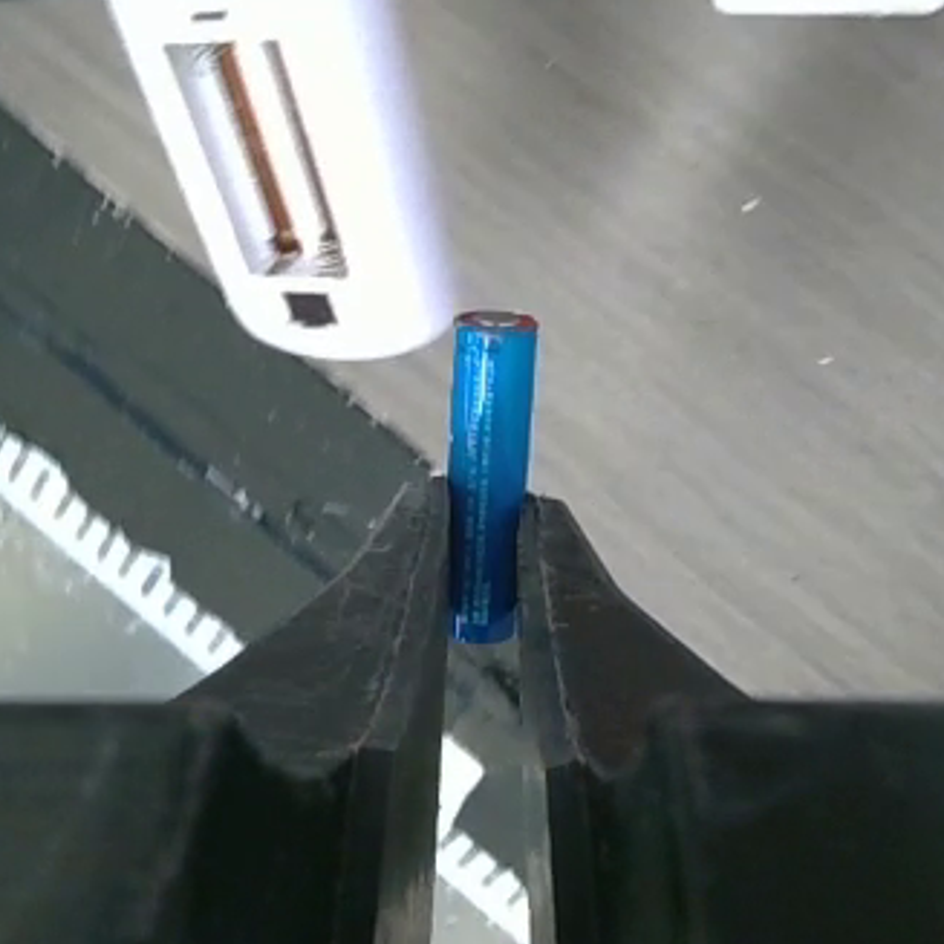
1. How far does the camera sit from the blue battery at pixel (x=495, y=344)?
136 millimetres from the camera.
